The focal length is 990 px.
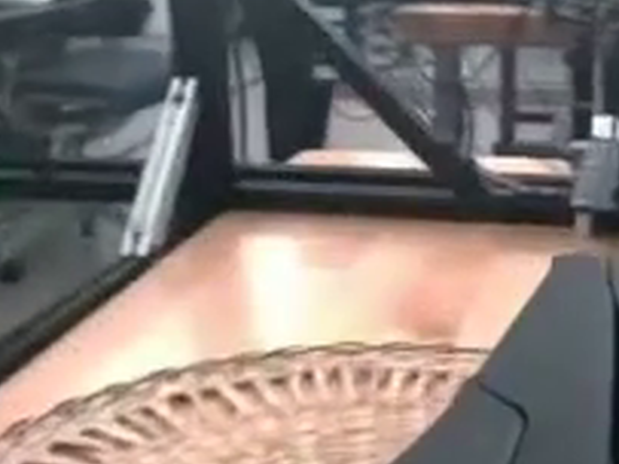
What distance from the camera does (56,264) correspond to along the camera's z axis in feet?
2.538

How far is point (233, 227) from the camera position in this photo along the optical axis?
819 millimetres

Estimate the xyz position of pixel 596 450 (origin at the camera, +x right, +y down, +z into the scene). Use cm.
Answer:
(1.9, 1.4, 6.3)

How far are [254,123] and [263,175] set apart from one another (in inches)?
1.91

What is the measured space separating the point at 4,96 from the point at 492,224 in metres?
0.464

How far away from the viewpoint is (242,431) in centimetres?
50.6

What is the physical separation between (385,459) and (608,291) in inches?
15.38

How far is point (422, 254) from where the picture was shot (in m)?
0.727

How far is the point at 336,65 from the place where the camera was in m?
0.802

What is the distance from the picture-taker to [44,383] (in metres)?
0.589

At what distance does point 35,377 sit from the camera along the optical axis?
23.54 inches

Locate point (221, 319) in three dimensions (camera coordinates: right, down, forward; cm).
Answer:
(-5.1, 5.4, 65.3)

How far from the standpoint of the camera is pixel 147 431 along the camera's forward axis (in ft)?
1.696

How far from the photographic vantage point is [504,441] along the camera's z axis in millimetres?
64

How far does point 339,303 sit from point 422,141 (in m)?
0.197

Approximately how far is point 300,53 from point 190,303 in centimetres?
24.7

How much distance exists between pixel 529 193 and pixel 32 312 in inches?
14.38

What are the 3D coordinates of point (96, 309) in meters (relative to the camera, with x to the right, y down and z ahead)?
(-0.132, 0.048, 0.682)
